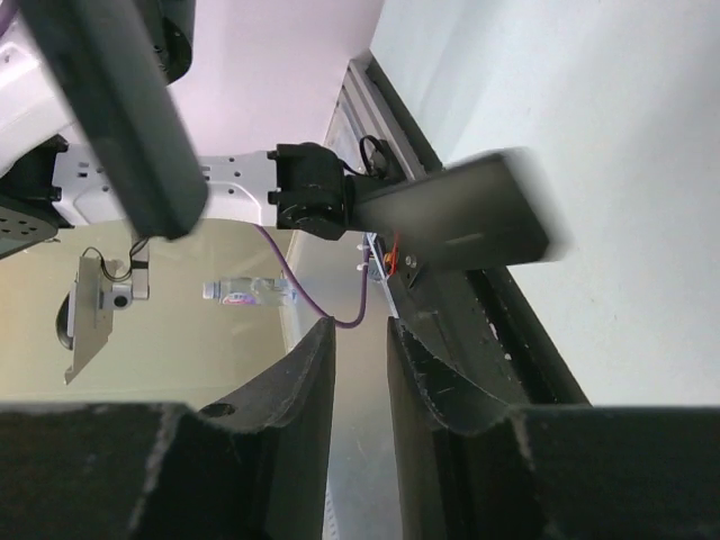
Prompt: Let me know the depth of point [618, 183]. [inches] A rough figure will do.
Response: 10 inches.

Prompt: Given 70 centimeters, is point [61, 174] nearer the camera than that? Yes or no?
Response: Yes.

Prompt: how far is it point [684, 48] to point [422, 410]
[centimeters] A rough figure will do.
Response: 26 centimeters.

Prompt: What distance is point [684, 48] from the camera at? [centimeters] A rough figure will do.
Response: 23 centimeters.

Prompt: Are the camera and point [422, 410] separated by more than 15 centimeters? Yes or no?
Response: No.

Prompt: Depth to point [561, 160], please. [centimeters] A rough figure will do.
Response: 30 centimeters.

